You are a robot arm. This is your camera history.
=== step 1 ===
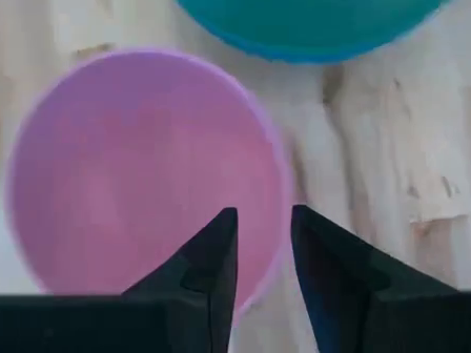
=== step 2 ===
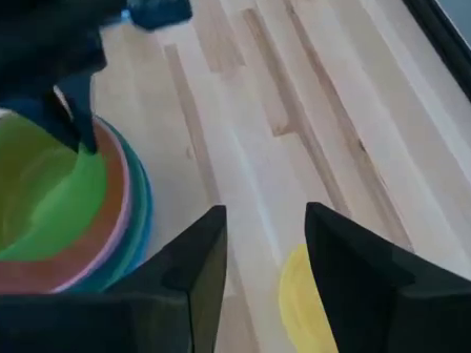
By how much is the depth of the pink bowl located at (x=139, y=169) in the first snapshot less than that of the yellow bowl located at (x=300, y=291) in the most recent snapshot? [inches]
3.3
